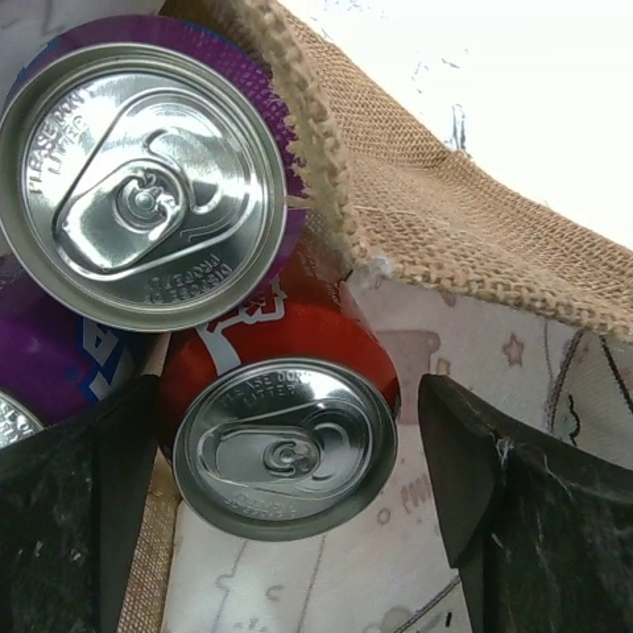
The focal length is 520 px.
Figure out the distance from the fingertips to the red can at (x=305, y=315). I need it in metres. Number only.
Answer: 0.036
